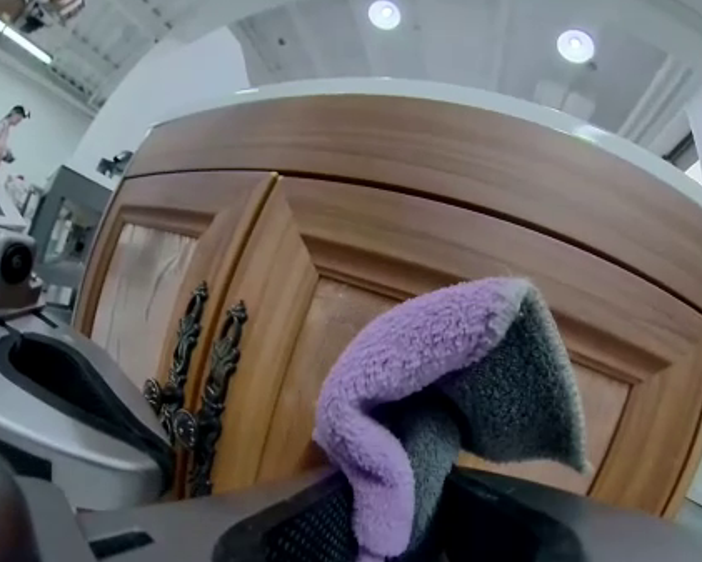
Depth of the wooden cabinet door @ <421, 245> minus depth of the surface at <364, 447>, in inches?
2.1 inches
When you look at this photo, can you tell me which of the two, the surface at <232, 407> or the surface at <532, 382>, is positioned farther away from the camera that took it?
The surface at <232, 407>
How far off is the surface at <347, 507> from whoever took this picture, in inches?
2.5 inches
